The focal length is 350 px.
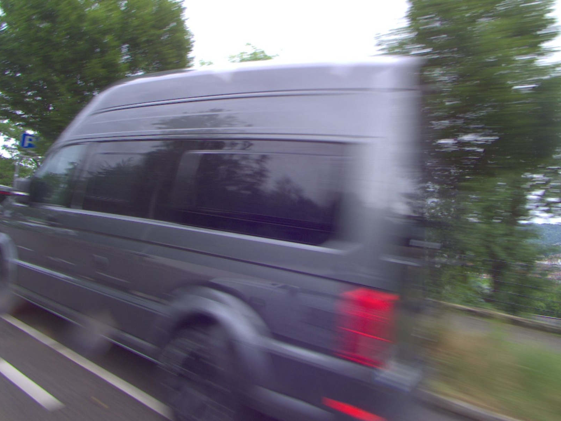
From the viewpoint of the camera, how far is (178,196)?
292 centimetres

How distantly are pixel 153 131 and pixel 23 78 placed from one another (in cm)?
550

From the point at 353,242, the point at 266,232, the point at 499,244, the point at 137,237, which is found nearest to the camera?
the point at 353,242

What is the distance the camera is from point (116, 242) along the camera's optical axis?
3.15m

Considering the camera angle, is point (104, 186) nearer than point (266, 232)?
No

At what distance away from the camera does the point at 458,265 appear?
2622mm

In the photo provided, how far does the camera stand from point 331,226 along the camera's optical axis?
215cm

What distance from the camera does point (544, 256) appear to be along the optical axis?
344 inches

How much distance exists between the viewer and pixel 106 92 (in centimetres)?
402

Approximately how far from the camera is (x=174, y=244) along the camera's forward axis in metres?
2.72

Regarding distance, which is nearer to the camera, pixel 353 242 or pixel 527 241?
pixel 353 242

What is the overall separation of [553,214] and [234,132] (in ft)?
32.2

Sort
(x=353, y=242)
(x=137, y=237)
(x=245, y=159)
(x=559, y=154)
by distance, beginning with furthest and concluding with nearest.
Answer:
1. (x=559, y=154)
2. (x=137, y=237)
3. (x=245, y=159)
4. (x=353, y=242)

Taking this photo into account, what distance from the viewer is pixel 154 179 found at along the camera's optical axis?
3009 mm

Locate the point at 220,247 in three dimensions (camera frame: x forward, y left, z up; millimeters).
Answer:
(2511, 437, -261)

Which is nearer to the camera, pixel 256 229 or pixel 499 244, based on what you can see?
pixel 256 229

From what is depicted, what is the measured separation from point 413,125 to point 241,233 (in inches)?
55.0

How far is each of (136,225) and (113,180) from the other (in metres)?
0.74

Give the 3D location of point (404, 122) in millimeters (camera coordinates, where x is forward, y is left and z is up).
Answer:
(2212, -794, 545)

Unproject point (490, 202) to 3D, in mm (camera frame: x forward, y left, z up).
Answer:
(9195, -5682, 219)

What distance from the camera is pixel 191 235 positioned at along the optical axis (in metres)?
2.66

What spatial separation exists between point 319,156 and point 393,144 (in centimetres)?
47

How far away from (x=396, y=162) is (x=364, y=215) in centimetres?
38
